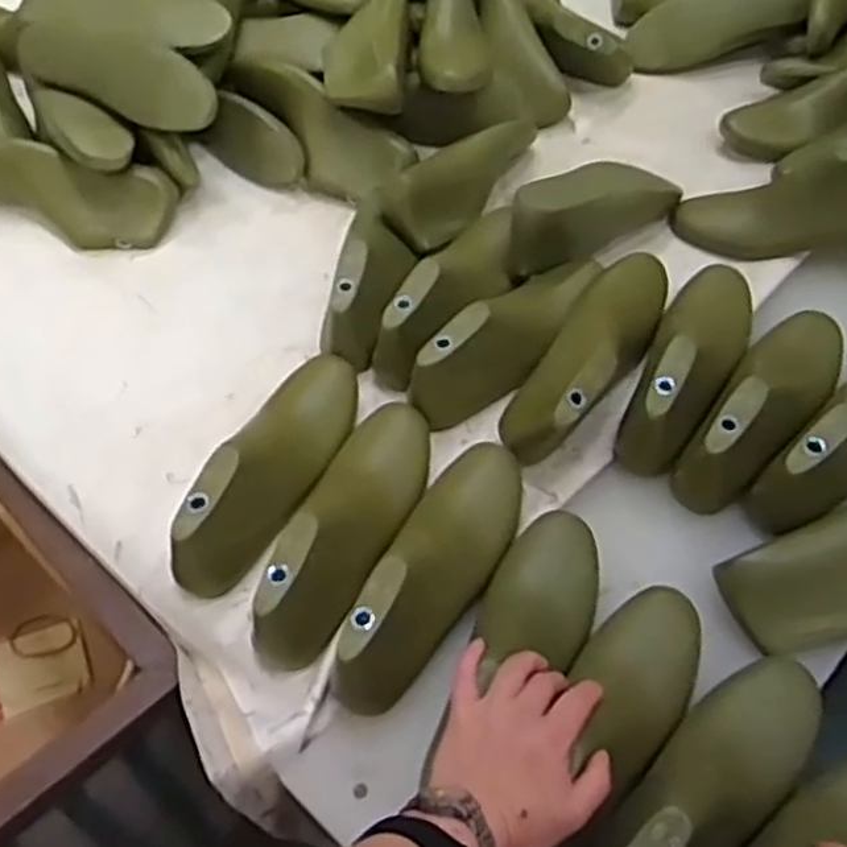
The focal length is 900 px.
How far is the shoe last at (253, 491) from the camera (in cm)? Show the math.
Edge pixels: (344, 360), (178, 583)
Actual size ≈ 22.7 cm
Size in pixels = √((344 - 178)² + (583 - 360)²) = 278 px
Distance = focal length × actual size / size in pixels = 900 × 22.7 / 278 = 73.5 cm
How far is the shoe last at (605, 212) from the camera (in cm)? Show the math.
Edge pixels: (509, 246), (682, 190)
Actual size ≈ 17.5 cm
Size in pixels = √((682 - 509)² + (246 - 190)²) = 182 px
Distance = focal length × actual size / size in pixels = 900 × 17.5 / 182 = 86.5 cm
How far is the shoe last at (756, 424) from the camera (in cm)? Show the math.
Edge pixels: (837, 323), (676, 499)
Actual size ≈ 20.0 cm
Size in pixels = √((837 - 676)² + (499 - 323)²) = 239 px
Distance = focal length × actual size / size in pixels = 900 × 20.0 / 239 = 75.3 cm
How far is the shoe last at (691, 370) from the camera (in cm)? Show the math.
Edge pixels: (742, 274), (622, 467)
Actual size ≈ 19.9 cm
Size in pixels = √((742 - 622)² + (467 - 274)²) = 227 px
Distance = focal length × actual size / size in pixels = 900 × 19.9 / 227 = 78.9 cm
